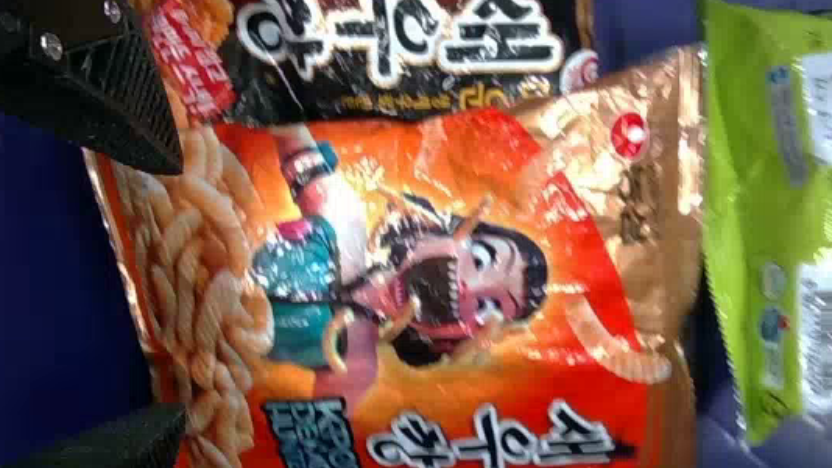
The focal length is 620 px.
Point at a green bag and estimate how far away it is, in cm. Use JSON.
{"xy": [803, 228], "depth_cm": 20.5}
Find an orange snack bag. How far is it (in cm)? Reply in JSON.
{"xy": [435, 339], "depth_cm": 21.4}
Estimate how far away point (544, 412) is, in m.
0.22
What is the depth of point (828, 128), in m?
0.20
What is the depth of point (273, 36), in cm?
24.5
